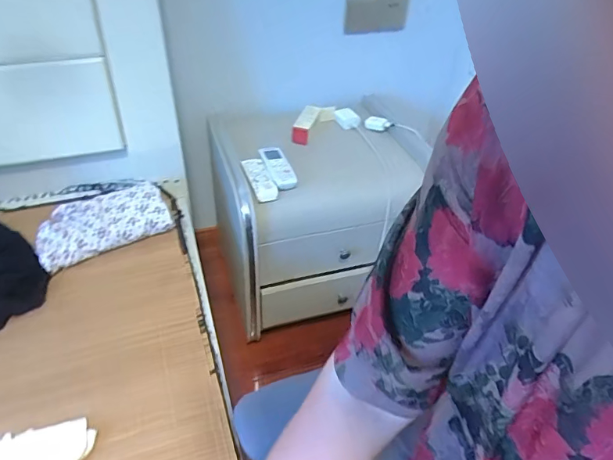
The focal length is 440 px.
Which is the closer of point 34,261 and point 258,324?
point 34,261

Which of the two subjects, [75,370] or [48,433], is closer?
[48,433]

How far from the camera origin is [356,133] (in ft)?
3.789

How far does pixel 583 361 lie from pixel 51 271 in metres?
0.809

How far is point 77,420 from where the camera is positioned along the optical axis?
0.585 meters

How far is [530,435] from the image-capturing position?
0.267 metres

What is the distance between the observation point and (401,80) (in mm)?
1575

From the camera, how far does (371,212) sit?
1.025 metres

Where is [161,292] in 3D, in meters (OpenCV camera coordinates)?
(-0.258, 0.110, 0.773)

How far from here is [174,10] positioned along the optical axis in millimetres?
1009

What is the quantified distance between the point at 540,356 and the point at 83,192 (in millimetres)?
1002

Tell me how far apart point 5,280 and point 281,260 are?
1.750 ft

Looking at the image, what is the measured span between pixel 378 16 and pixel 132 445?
116.0 cm

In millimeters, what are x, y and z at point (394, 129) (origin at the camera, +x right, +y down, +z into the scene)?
(223, -258, 1152)

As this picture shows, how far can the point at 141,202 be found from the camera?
0.876 meters

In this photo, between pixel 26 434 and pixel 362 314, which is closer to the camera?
pixel 362 314

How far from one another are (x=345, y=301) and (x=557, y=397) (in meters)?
0.872

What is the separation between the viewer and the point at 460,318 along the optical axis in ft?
0.969

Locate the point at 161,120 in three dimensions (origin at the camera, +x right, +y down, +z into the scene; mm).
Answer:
(-454, -343, 1358)

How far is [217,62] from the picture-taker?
130.9 cm

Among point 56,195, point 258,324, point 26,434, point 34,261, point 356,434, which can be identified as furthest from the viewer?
point 258,324

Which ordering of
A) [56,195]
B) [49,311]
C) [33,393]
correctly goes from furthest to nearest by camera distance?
[56,195] > [49,311] > [33,393]

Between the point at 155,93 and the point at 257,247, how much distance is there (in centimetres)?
63.6
